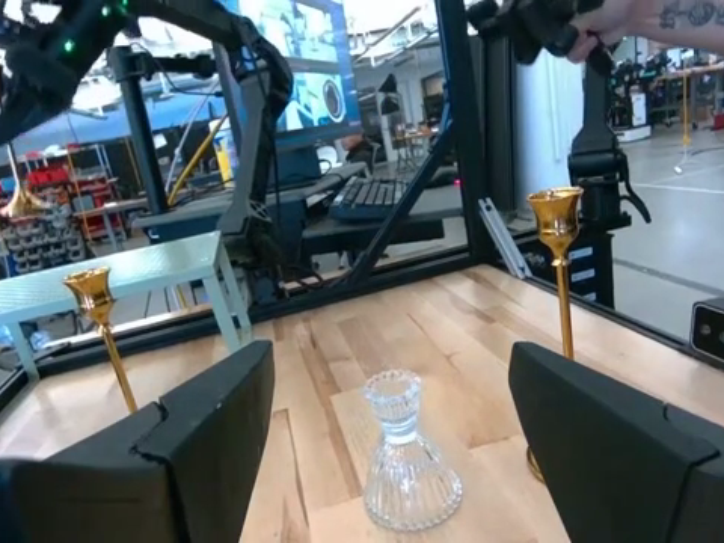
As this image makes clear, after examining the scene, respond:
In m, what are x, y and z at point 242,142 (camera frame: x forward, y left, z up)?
(0.709, 0.175, 0.188)

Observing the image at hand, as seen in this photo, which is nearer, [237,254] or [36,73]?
[36,73]

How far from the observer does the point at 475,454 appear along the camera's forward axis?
0.368m

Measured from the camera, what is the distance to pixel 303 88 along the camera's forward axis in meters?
1.026

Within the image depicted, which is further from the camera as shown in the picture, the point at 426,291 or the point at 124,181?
the point at 124,181

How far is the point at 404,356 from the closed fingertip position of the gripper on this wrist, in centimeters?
43.5

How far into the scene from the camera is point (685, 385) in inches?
15.83

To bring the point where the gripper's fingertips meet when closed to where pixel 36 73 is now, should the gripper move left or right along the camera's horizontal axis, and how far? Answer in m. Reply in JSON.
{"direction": "left", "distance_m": 0.329}

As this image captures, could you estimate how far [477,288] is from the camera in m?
0.688

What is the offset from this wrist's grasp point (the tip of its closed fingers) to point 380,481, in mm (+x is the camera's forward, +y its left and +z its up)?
(220, -5, -123)

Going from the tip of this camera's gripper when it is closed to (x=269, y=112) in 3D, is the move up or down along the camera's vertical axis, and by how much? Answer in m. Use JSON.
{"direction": "up", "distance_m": 0.258}

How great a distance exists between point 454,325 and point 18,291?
0.503 metres

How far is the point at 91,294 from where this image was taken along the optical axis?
329mm

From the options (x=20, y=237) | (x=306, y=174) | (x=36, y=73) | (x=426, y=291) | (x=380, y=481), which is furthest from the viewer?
(x=20, y=237)

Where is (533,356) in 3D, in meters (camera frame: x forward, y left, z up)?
(0.097, -0.034, -0.017)

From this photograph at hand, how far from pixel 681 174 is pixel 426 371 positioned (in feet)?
14.574

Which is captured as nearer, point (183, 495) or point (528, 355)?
point (183, 495)

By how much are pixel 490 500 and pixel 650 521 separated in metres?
0.287

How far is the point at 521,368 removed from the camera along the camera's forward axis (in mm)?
102

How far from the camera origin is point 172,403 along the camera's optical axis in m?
0.072

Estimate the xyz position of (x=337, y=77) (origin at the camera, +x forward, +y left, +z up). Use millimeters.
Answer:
(1089, 56, 432)

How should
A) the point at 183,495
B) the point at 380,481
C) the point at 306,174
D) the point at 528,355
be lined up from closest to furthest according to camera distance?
1. the point at 183,495
2. the point at 528,355
3. the point at 380,481
4. the point at 306,174

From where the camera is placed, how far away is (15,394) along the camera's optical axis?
2.002 feet

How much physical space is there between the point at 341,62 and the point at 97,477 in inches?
45.46

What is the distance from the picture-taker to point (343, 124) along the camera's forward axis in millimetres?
1141

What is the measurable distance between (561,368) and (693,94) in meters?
5.473

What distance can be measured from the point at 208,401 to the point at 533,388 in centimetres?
6.1
